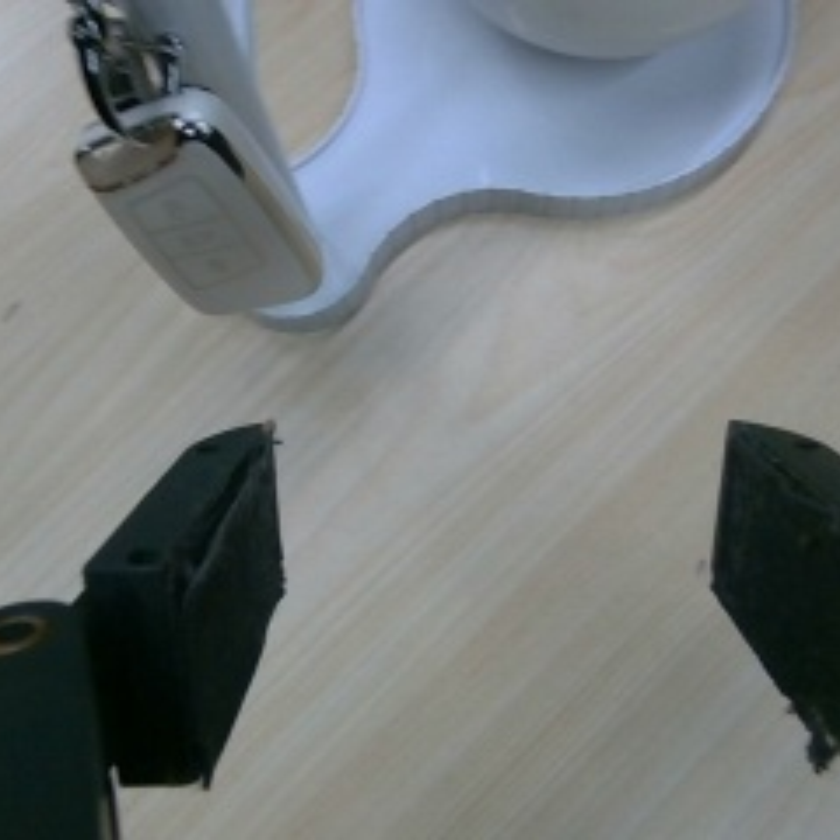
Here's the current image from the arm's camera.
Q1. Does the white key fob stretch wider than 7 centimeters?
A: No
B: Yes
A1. A

